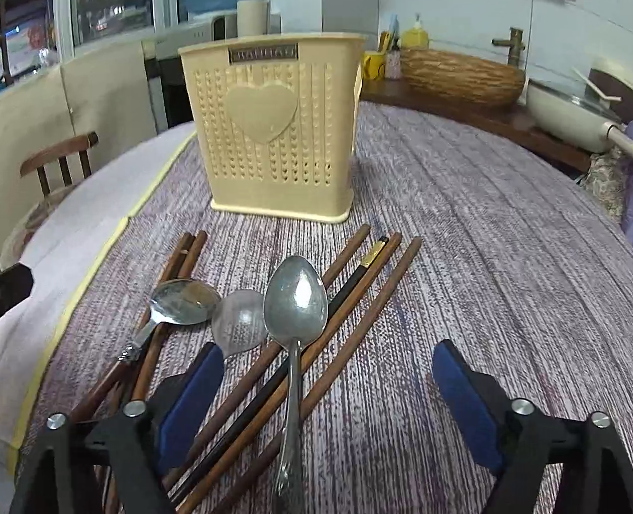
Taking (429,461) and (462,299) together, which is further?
(462,299)

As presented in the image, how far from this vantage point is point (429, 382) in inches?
5.96

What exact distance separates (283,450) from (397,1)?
1341 mm

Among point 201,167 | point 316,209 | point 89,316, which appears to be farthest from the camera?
point 201,167

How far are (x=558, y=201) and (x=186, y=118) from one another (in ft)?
3.443

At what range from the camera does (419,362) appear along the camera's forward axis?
16.2 cm

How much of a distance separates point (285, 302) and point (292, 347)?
26mm

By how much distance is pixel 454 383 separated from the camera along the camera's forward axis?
8.8 centimetres

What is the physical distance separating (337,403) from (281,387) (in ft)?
0.099

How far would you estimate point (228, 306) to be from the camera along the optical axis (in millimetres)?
196

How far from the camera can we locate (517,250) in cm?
23.3

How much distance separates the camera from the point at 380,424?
13.5 cm

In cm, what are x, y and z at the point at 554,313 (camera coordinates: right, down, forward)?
(17.8, 4.2, 17.9)

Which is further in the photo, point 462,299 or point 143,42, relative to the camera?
point 143,42

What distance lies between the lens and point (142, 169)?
0.379m

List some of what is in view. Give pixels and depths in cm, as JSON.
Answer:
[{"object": "wooden handle", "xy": [101, 389], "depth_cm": 13.0}, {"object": "large metal spoon", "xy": [296, 318], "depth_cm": 16.8}, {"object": "round worktop", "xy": [502, 248], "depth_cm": 23.6}, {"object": "pale translucent spoon", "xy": [240, 321], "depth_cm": 18.7}, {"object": "cream utensil holder", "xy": [277, 127], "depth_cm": 21.7}]

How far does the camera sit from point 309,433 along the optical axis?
133mm

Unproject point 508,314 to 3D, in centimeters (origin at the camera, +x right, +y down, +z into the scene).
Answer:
(13.3, 4.0, 18.2)
